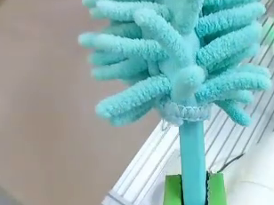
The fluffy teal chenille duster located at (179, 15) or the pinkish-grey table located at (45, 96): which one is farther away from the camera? That's the pinkish-grey table.
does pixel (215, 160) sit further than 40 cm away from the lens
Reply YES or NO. YES
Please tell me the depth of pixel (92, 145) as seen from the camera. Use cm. The camera is 59.3 cm from pixel (92, 145).
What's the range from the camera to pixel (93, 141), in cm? 59.5 cm, roughly.
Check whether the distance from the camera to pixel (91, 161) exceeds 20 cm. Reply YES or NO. YES
